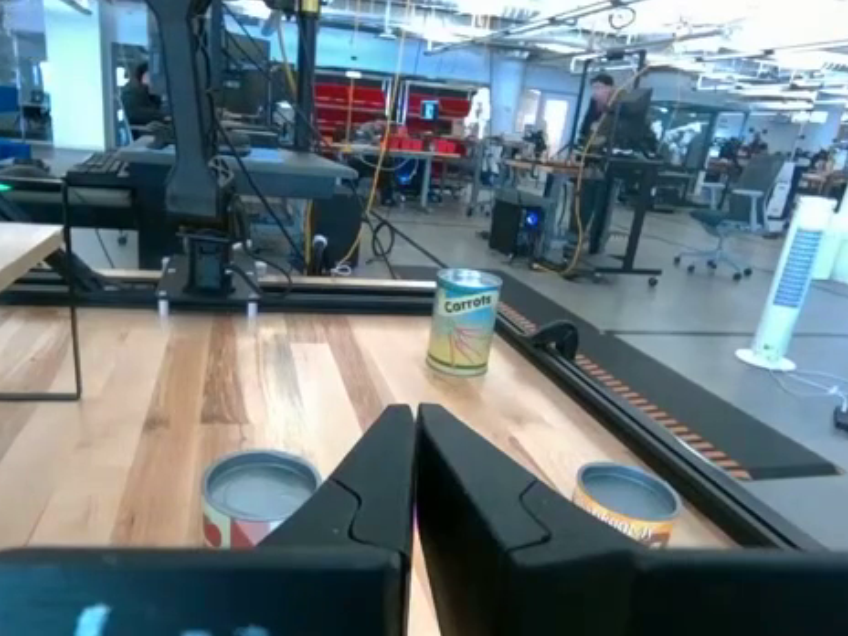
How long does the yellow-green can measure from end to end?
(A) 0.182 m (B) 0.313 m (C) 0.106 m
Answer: (C)
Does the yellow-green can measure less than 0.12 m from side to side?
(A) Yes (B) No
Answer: (A)
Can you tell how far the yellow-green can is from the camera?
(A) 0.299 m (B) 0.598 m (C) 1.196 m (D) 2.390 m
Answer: (B)
